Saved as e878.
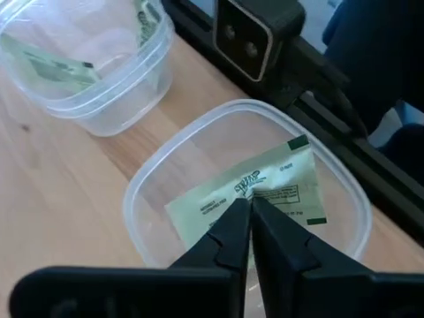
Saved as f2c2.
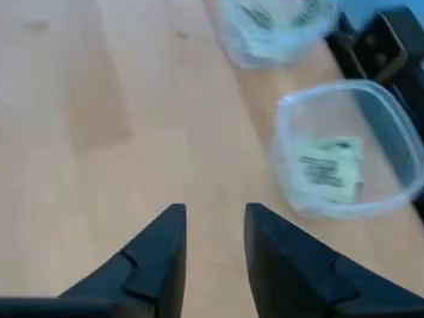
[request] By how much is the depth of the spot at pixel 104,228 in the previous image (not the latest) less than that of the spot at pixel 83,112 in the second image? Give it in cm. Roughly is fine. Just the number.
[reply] 12
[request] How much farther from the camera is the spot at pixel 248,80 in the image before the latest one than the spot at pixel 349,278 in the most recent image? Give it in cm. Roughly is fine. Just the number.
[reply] 12
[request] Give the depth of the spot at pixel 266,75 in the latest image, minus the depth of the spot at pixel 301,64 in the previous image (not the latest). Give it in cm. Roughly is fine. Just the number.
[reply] 17
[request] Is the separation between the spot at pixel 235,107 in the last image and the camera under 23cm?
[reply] nope
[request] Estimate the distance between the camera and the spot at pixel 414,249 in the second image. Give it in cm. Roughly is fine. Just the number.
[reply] 30
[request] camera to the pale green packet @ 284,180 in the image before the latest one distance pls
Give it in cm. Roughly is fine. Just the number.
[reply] 11
